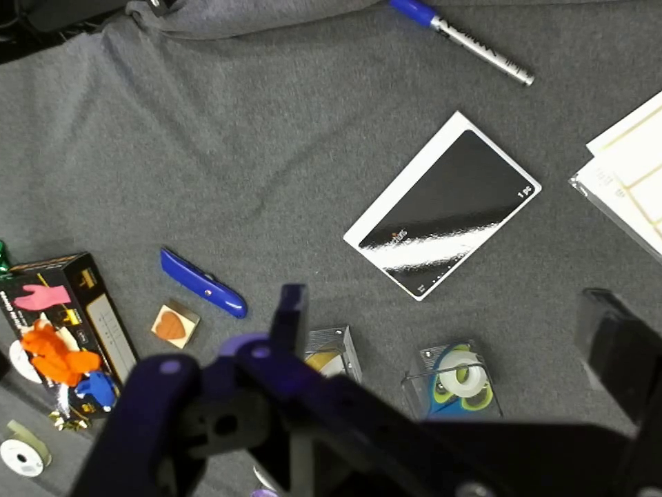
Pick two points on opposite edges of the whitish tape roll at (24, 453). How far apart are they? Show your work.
Real size ~ 8.1 cm
Opposite edges: (8, 440), (43, 469)
Size in pixels = sqrt((43 - 8)**2 + (469 - 440)**2) = 45 px
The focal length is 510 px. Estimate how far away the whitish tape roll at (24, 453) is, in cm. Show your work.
Distance from the camera = focal length * real size / size in pixels = 510 * 8.1 / 45 = 91.8 cm
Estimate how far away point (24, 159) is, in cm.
66.8
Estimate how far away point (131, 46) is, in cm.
57.9
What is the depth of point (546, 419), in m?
0.67
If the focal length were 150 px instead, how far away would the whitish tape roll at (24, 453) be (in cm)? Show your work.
Distance from the camera = focal length * real size / size in pixels = 150 * 8.1 / 45 = 27.0 cm
